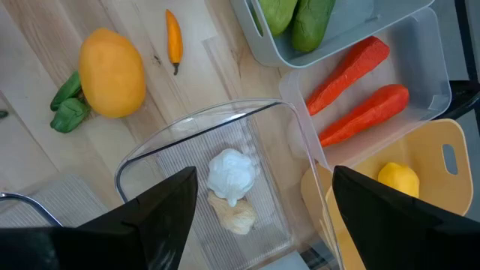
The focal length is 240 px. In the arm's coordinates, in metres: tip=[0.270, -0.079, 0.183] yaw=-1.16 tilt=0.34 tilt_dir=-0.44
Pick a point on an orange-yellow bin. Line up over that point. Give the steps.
Orange-yellow bin: pixel (436, 169)
Where the gripper would land: (212, 130)
Error right in the image ~ 0.310 m
Error up in the image ~ -0.060 m
Image right, in the arm's axes = (cos(yaw), sin(yaw)) = (cos(-1.16), sin(-1.16)) = (0.399, -0.917)
Image up, in the arm's axes = (-sin(yaw), cos(yaw)) = (0.917, 0.399)
Move = error right * image right + error up * image up = 0.310 * (0.399, -0.917) + (-0.060) * (0.917, 0.399) = (0.069, -0.308) m
Goal = tip + move = (0.270, -0.079) + (0.069, -0.308) = (0.339, -0.387) m
Length of the move = sqrt(0.069**2 + (-0.308)**2) = 0.316 m
Lined up before moving (within 0.02 m)? 0.316 >= 0.02, so no
